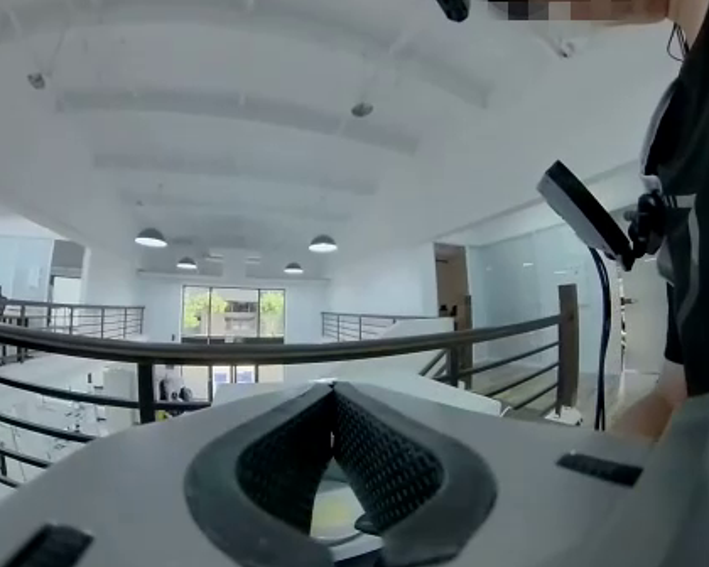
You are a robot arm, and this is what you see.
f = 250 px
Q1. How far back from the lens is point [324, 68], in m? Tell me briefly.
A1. I'd estimate 2.41m.

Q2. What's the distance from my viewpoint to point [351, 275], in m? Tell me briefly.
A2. Roughly 6.66m from the viewpoint.

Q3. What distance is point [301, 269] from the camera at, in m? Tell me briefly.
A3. It's about 7.00m away.

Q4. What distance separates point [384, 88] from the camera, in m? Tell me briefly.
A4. Approximately 2.77m.

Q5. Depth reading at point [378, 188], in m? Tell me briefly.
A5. Maybe 5.21m.

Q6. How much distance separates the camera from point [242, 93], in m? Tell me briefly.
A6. Its depth is about 2.65m.

